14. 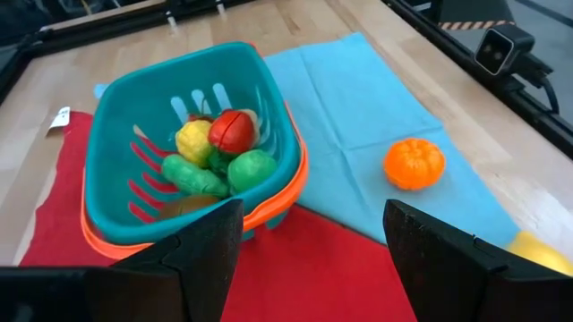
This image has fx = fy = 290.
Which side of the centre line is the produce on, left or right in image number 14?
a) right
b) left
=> b
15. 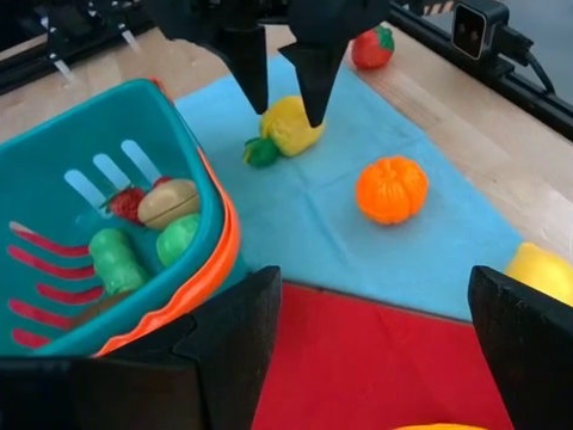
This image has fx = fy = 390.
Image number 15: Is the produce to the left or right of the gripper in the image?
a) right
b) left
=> a
